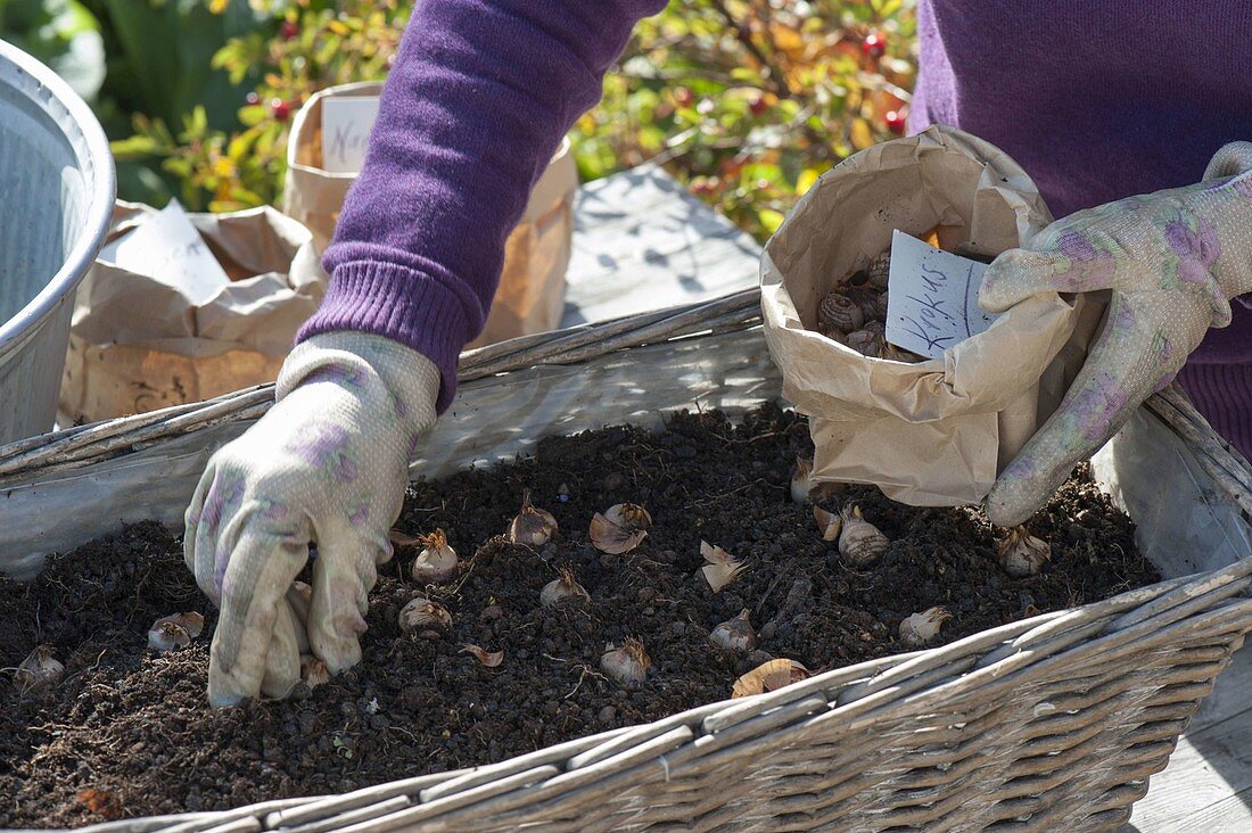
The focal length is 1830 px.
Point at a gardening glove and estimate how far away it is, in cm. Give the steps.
Position in the image: (302, 505)
Edge pixels: (229, 703), (377, 337)
Apparent span = √((377 − 229)² + (703 − 337)²) = 395 px
True span ≈ 17.1 cm
Depth = focal length × true span ÷ apparent span = 1830 × 17.1 ÷ 395 = 79.2 cm
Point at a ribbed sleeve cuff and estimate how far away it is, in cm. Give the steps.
Position in the image: (397, 314)
Edge pixels: (329, 286), (467, 343)
Apparent span = √((467 − 329)² + (343 − 286)²) = 149 px
True span ≈ 6.7 cm
Depth = focal length × true span ÷ apparent span = 1830 × 6.7 ÷ 149 = 82.3 cm
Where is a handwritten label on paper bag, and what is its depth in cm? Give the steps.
Position in the image: (170, 255)
Edge pixels: (125, 233), (229, 282)
Apparent span = √((229 − 125)² + (282 − 233)²) = 115 px
True span ≈ 7.0 cm
Depth = focal length × true span ÷ apparent span = 1830 × 7.0 ÷ 115 = 111.4 cm
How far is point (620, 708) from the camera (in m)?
0.78
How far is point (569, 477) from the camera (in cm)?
92.5
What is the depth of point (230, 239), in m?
1.20
